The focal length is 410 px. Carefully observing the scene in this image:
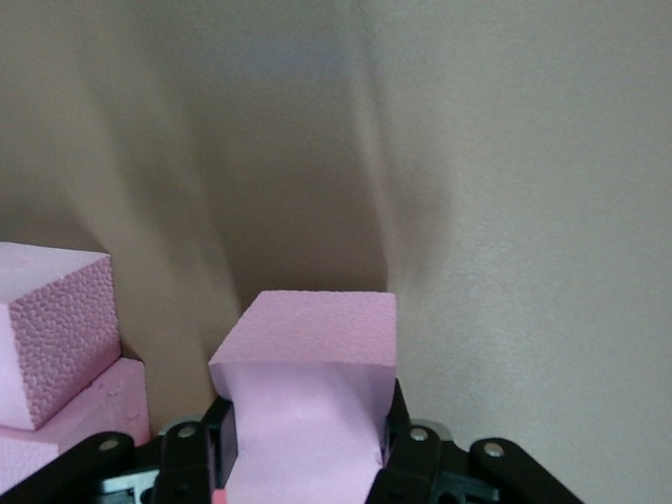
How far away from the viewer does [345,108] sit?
0.546ft

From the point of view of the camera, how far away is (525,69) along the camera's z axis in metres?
0.153

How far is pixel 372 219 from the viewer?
180mm

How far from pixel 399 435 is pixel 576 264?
11.4cm

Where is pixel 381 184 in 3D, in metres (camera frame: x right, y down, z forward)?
(0.018, -0.031, 0.174)

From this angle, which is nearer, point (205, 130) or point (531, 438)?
point (205, 130)

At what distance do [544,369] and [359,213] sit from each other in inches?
4.51

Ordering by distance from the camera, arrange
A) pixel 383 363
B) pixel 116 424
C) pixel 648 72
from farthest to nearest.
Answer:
pixel 116 424, pixel 648 72, pixel 383 363

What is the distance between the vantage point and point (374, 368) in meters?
0.124

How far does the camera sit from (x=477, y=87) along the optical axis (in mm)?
157

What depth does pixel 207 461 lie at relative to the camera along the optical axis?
9.7 cm

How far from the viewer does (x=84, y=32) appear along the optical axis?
17.0 cm

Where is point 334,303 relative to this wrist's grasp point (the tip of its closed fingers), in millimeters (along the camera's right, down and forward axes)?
(8, -43, 2)

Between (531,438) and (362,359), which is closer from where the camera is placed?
(362,359)

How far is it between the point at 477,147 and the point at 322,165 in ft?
0.210

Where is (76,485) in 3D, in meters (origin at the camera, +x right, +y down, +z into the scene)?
(-0.060, 0.052, 0.092)

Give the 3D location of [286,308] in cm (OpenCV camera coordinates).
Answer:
(-2.1, 2.1, 16.3)

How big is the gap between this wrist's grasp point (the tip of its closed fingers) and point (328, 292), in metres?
0.049

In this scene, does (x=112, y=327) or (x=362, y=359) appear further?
(x=112, y=327)

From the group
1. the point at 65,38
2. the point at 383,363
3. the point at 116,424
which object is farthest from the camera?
the point at 116,424

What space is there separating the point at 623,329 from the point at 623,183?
0.066 m

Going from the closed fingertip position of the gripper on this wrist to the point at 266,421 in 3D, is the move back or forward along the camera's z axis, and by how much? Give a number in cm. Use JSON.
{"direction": "back", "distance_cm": 3.2}

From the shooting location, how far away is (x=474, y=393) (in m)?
0.201

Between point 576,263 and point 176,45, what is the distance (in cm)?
19.2

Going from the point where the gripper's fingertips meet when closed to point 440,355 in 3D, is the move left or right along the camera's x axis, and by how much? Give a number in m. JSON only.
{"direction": "right", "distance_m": 0.059}

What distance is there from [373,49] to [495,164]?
2.62 inches

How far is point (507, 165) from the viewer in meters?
0.165
